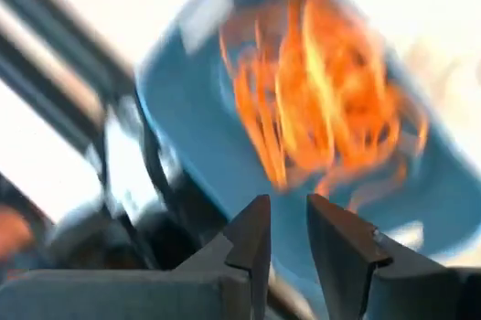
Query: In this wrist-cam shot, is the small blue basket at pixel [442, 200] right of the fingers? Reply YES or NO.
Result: YES
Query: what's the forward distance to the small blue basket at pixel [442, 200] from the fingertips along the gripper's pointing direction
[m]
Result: I'd say 0.035 metres.
